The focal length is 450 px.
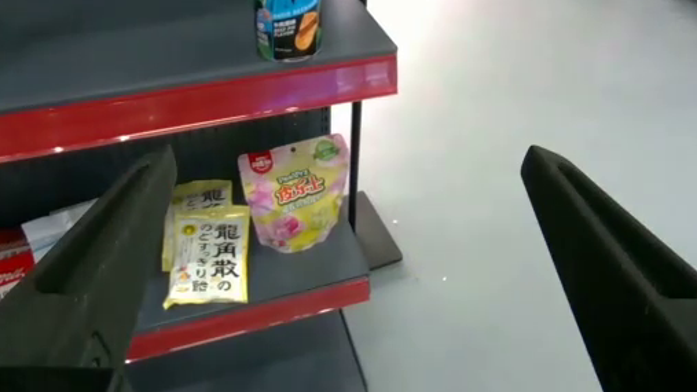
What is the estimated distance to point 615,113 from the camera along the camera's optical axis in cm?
205.7

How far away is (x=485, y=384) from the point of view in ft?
4.021

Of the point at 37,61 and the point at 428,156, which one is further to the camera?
the point at 428,156

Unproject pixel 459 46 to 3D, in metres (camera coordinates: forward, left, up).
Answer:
(2.310, -0.554, 0.753)

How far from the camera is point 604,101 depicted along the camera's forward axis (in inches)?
82.73

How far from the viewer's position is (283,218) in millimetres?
751

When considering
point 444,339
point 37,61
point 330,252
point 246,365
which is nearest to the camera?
point 37,61

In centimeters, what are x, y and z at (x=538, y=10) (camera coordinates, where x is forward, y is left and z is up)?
(261.0, -105.9, 104.5)

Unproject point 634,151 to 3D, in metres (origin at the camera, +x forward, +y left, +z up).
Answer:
(1.906, -1.132, 0.178)

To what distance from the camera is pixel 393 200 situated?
1627mm

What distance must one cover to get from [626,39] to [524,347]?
194.6cm

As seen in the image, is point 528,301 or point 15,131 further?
point 528,301

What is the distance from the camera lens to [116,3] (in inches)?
21.33

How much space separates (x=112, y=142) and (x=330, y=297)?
46.8 centimetres

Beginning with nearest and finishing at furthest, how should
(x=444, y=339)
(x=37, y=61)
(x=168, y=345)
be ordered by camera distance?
(x=37, y=61), (x=168, y=345), (x=444, y=339)

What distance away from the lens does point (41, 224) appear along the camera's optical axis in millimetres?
739

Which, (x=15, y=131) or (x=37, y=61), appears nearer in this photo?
(x=15, y=131)

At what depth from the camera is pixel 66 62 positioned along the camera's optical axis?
1.429 ft

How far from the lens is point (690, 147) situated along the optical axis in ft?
6.358

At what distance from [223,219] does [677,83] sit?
7.609ft

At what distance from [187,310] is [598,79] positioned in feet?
7.168

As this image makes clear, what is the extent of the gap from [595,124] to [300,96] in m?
1.898

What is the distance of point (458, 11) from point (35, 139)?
8.310 feet
